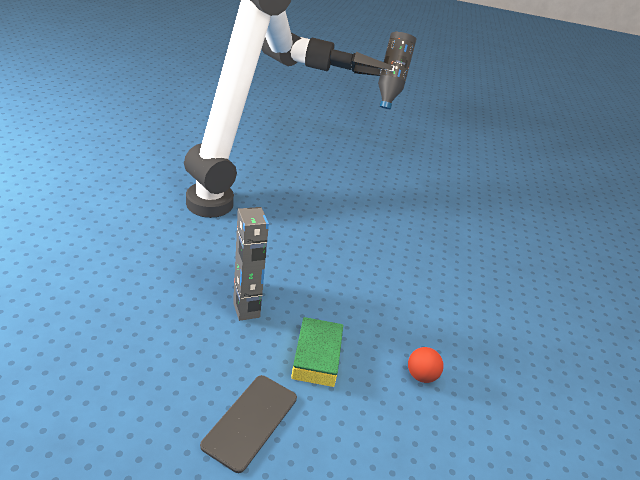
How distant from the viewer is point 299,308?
3.130ft

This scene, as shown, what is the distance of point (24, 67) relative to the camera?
5.392ft

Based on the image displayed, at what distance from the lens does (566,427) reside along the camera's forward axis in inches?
32.40

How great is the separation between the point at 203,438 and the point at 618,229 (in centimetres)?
115.1

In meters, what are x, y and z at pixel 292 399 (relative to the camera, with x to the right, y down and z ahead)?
(-0.041, 0.240, 0.786)

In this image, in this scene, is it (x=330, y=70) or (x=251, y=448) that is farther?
(x=330, y=70)

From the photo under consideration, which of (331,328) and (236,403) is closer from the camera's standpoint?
(236,403)

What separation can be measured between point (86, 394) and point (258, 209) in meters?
0.369

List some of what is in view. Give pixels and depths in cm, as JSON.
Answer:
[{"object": "box", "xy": [250, 262], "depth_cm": 83.6}, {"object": "sponge", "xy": [318, 352], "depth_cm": 83.1}]

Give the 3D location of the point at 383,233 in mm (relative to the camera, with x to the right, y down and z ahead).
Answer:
(143, -15, 1181)

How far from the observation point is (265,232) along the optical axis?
809 mm

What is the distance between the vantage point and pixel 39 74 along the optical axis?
5.304 feet

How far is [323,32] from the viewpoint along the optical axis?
2407 mm

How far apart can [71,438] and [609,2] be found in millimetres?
3750

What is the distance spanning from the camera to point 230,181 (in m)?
1.120

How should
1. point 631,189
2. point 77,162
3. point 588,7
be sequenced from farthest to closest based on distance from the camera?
1. point 588,7
2. point 631,189
3. point 77,162

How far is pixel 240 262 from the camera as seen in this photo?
844 millimetres

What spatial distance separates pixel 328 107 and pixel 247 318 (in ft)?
3.274
